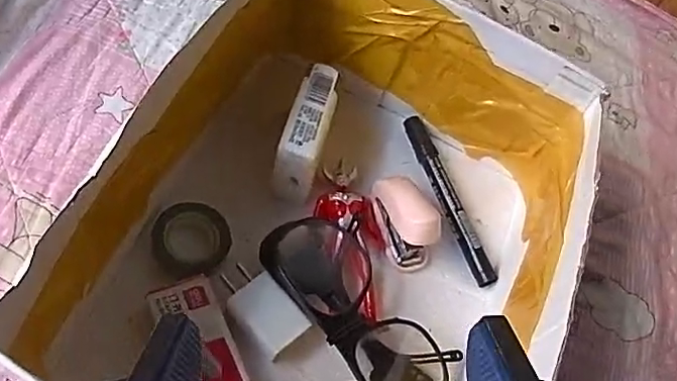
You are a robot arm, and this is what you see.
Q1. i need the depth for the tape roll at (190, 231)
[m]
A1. 0.373

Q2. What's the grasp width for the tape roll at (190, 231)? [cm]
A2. 4.9

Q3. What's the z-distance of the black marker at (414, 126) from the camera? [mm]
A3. 452

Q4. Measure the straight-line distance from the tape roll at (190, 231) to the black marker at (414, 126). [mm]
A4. 181

